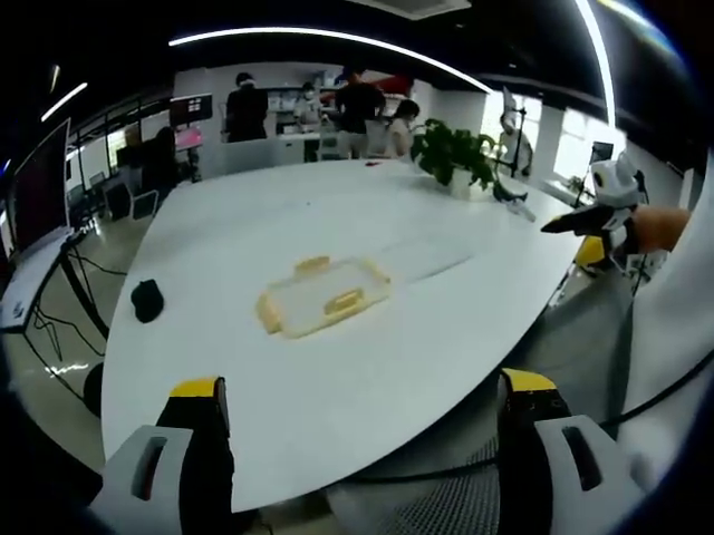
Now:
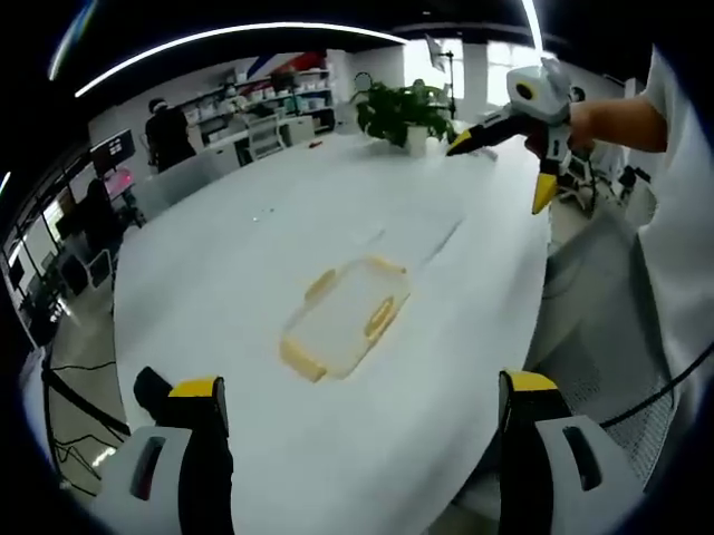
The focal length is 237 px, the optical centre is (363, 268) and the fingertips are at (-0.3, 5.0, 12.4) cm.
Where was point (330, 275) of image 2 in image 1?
[324, 261]
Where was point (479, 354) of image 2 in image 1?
[429, 364]
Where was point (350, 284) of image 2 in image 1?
[338, 275]
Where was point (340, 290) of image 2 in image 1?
[328, 276]
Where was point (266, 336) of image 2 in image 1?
[251, 288]
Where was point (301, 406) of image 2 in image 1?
[250, 347]
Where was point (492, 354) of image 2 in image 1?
[442, 368]
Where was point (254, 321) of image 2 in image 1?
[250, 277]
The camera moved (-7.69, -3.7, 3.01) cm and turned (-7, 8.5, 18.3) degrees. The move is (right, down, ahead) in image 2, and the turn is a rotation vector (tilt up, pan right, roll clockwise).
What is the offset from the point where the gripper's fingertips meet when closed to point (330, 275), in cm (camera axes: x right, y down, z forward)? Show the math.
In image 1: (324, 261)
Lens distortion: small
Without the rotation = (324, 261) rotated by (7, -8.5, -18.3) degrees = (282, 250)
Shift in x = 282 - 330 = -48 px
Pixels from centre = 282 - 363 = -81 px
Depth = (focal length × move right - pixels from centre × move ahead) / shift = (237 × (-7.69) - (-81) × 3.01) / (-48) = (-1822.53 - (-243.81)) / (-48) = -1578.72 / (-48) = 32.9 cm
Right of the camera = (x - centre x) × depth / focal length = (330 - 363) × 32.9 / 237 = -4.6 cm
Down from the camera = (y - centre y) × depth / focal length = (275 - 268) × 32.9 / 237 = 1.0 cm
Offset = (right, down, depth) - fingertips = (-4.6, 1.0, 32.9) - (-0.3, 5.0, 12.4) = (-4.3, -4.0, 20.5) cm
Between the fingers? no
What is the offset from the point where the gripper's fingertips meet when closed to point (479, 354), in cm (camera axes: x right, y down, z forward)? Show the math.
In image 1: (429, 364)
Lens distortion: too large to triangulate
Depth by eye ≈ 24.4 cm
Right of the camera ≈ 13.7 cm
Down from the camera ≈ 10.2 cm
Offset = (right, down, depth) - fingertips = (13.7, 10.2, 24.4) - (-0.3, 5.0, 12.4) = (14.0, 5.2, 12.0) cm
Between the fingers? no
